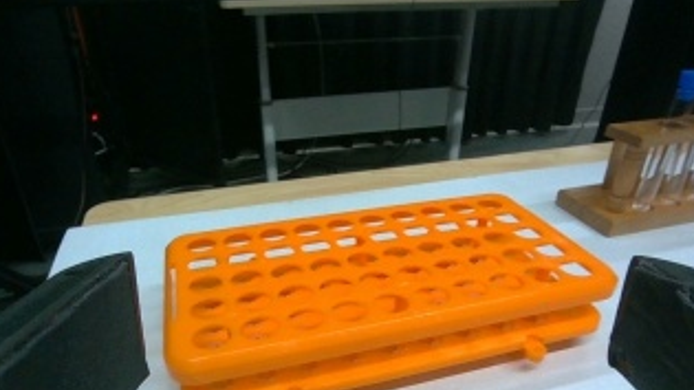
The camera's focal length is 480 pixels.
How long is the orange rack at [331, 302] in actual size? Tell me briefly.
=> Somewhere around 23.9 cm.
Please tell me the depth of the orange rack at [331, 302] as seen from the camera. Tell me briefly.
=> The orange rack at [331, 302] sits about 24.7 cm away.
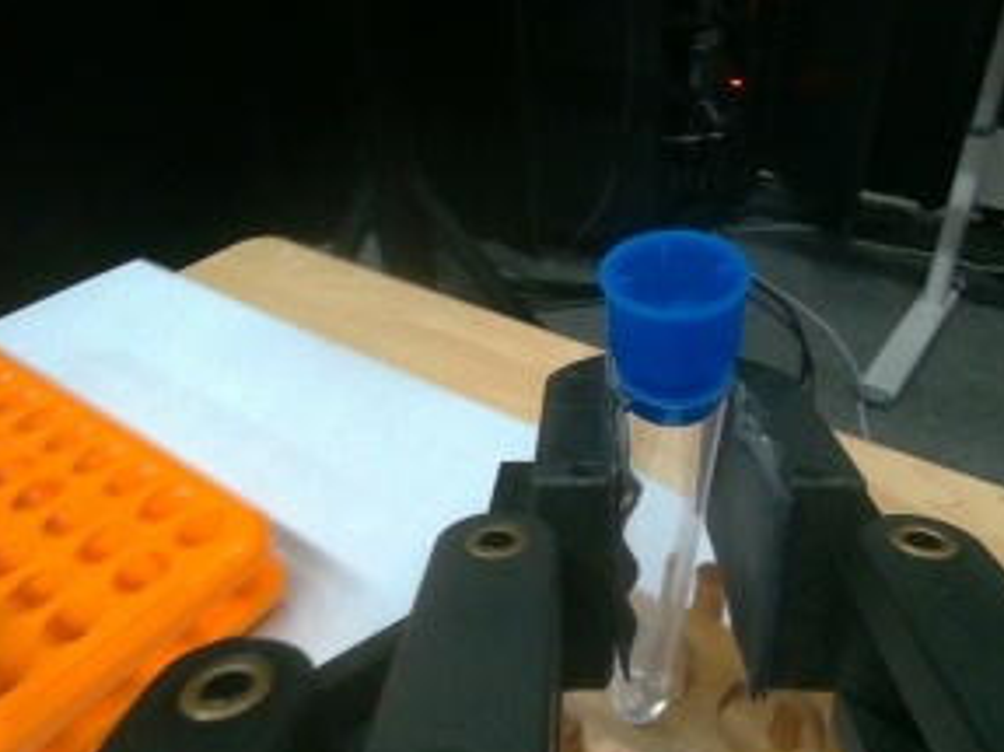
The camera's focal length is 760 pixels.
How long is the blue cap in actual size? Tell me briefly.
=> Somewhere around 1.9 cm.
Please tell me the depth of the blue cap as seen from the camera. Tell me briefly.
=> The blue cap sits about 7.4 cm away.
